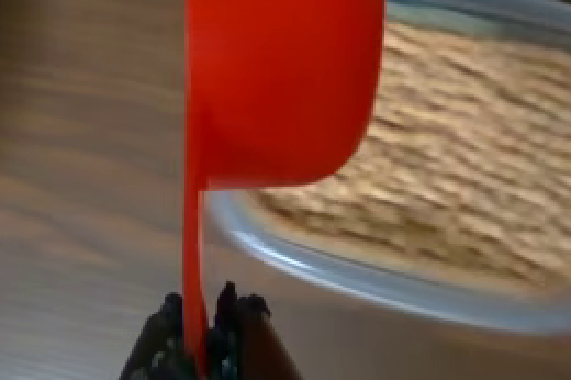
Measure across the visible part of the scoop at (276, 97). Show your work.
Actual size ≈ 2.6 cm
Edges: (186, 96), (371, 99)
Size in the image = √((371 − 186)² + (99 − 96)²) = 185 px
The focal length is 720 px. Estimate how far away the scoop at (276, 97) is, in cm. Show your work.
Distance from the camera = focal length × actual size ÷ size in the image = 720 × 2.6 ÷ 185 = 10.1 cm
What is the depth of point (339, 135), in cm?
10.0
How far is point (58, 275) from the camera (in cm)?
34.1
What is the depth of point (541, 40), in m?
0.268
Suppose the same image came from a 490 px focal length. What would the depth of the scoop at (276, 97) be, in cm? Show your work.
Distance from the camera = focal length × actual size ÷ size in the image = 490 × 2.6 ÷ 185 = 6.9 cm
